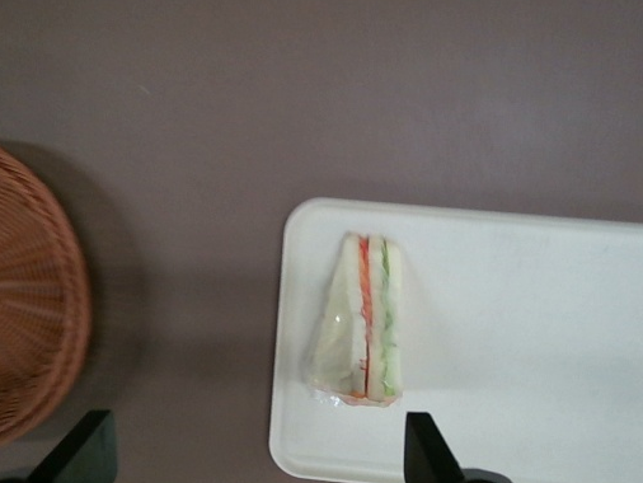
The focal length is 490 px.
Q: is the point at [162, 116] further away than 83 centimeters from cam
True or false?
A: False
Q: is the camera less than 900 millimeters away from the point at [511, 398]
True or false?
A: True
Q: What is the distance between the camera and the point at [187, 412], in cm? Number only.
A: 46.0
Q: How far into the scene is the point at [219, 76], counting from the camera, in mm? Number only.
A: 428
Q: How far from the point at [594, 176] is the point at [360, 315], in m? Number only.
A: 0.232
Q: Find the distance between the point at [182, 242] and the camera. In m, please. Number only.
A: 0.444
